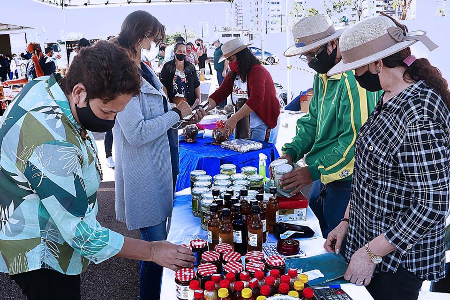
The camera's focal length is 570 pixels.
<question>Which is the bigger of the two objects in reality, the straw hat seen at (375,42) or the small brown bottle seen at (213,227)?</question>
<answer>The straw hat is larger.</answer>
<question>Estimate depth: the glass jar with lid seen at (197,199).</question>
<answer>That's 2.41 meters.</answer>
<question>How far back from the lens is the black face mask seen at (93,120)?</question>
<answer>The depth is 1.84 meters.</answer>
